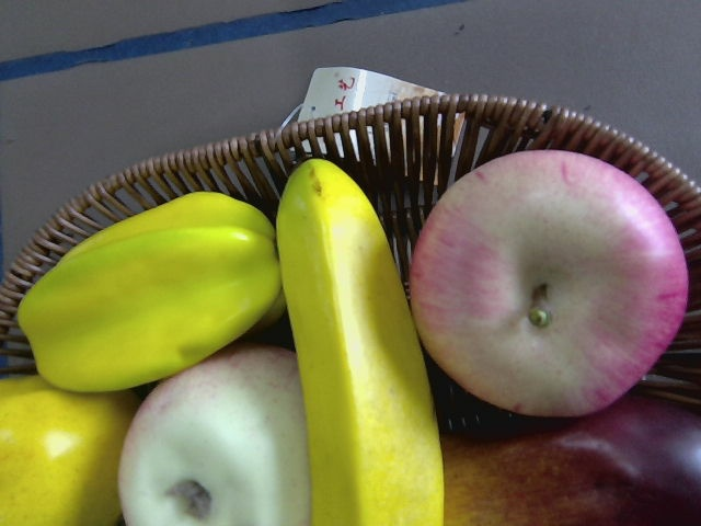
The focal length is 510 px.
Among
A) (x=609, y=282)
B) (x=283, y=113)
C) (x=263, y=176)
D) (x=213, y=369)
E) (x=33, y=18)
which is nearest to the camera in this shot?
(x=609, y=282)

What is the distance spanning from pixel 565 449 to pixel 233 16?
23.1 cm

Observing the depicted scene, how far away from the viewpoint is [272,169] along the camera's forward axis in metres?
0.198

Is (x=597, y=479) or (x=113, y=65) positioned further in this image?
(x=113, y=65)

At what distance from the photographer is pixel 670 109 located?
0.210 m

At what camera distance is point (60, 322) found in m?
0.175

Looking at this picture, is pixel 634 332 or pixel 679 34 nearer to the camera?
pixel 634 332

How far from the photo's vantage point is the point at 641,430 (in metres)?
0.154

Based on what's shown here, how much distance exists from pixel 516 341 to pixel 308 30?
0.175m

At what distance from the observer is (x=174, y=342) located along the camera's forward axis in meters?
0.165

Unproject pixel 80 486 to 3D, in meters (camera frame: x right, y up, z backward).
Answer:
(-0.091, -0.075, -0.168)

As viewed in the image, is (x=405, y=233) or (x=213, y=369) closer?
(x=213, y=369)

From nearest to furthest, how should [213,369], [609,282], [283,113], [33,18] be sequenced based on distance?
[609,282] → [213,369] → [283,113] → [33,18]

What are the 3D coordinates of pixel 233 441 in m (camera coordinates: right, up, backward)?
(-0.035, -0.054, -0.152)

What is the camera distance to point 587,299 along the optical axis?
0.135 metres

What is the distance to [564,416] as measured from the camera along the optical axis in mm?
146

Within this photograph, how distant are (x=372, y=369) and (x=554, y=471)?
6.8 centimetres

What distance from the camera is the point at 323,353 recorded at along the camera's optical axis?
14.2 cm

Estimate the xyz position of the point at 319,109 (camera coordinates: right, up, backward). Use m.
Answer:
(-0.015, 0.069, -0.228)

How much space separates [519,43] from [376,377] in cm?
16.4

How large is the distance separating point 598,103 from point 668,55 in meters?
0.034

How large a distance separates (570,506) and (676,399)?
68 mm

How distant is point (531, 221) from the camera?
0.138 m
